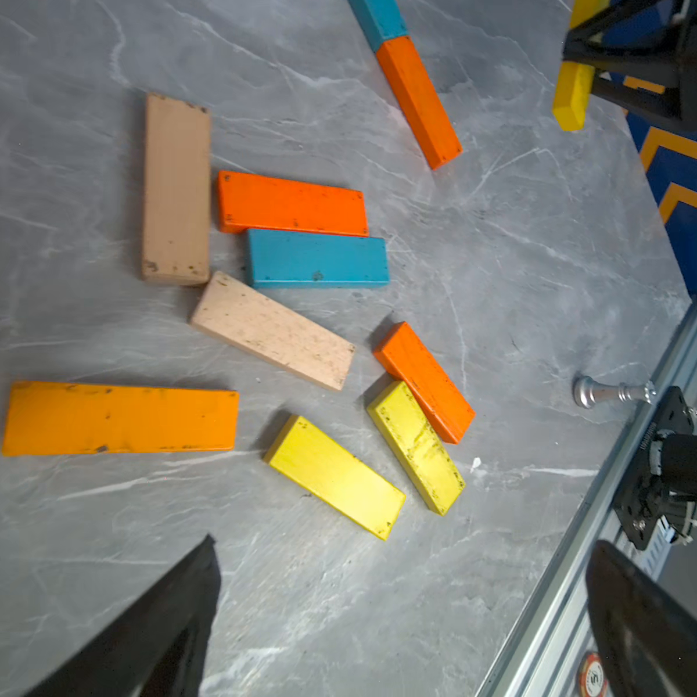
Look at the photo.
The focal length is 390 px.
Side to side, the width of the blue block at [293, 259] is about 31 millimetres.
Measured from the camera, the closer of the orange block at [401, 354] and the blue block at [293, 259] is the blue block.
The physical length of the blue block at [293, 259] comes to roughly 86 millimetres.
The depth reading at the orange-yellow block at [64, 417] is 164 millimetres.
